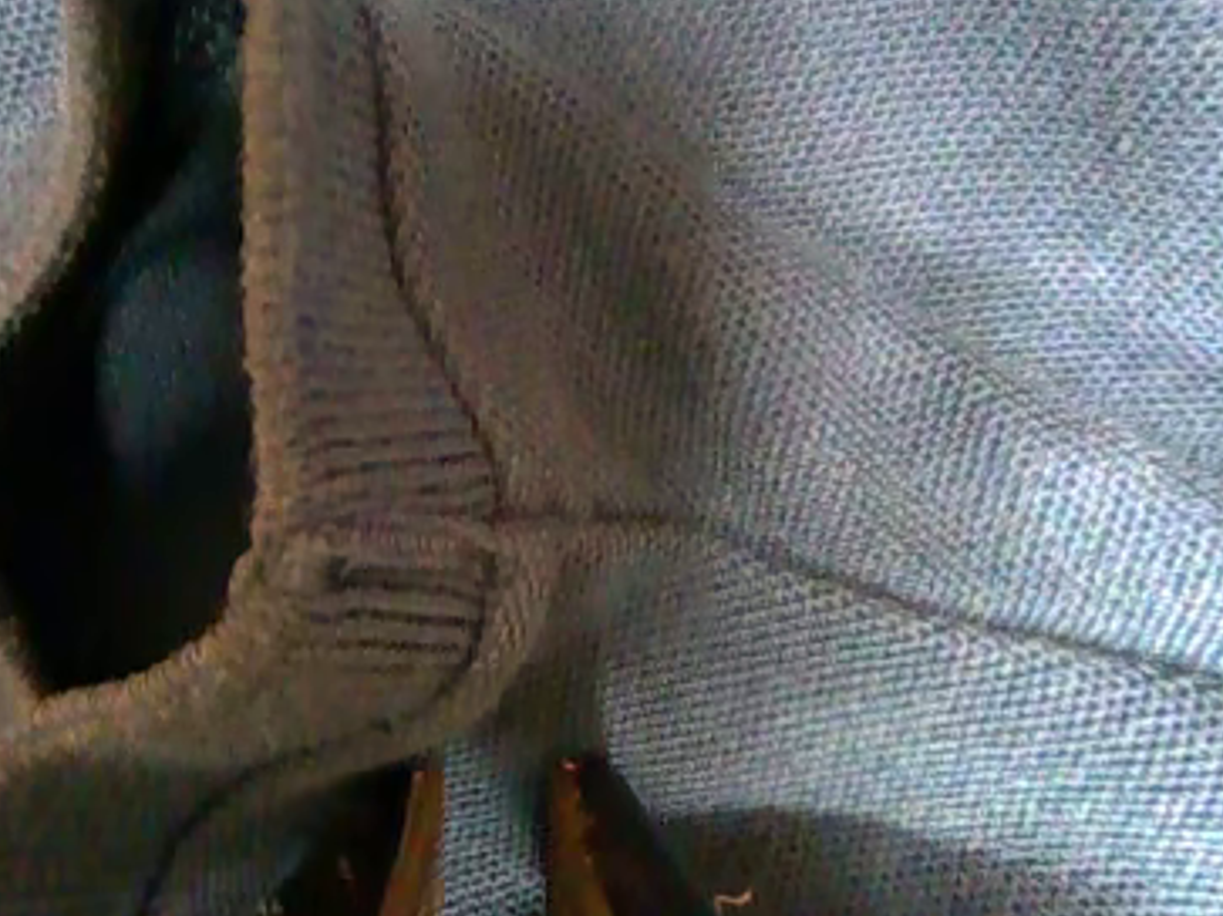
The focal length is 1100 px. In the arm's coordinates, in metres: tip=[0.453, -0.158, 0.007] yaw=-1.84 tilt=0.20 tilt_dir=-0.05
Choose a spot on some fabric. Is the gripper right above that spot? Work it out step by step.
Fabric: pixel (907, 186)
Going straight down, the gripper lands at: (493, 788)
Offset right in the image ≈ 0.033 m
Offset up in the image ≈ 0.052 m
Image right, in the arm's axes = (cos(yaw), sin(yaw)) = (cos(-1.84), sin(-1.84)) = (-0.266, -0.964)
Image up, in the arm's axes = (-sin(yaw), cos(yaw)) = (0.964, -0.266)
Move = offset right × image right + offset up × image up = 0.033 × (-0.266, -0.964) + 0.052 × (0.964, -0.266) = (0.041, -0.046) m
Goal = tip + move = (0.453, -0.158) + (0.041, -0.046) = (0.494, -0.204) m
Length of the move = √(0.041² + (-0.046)²) = 0.062 m
Lined up (within 0.02 m)? 0.062 ≥ 0.02, so no
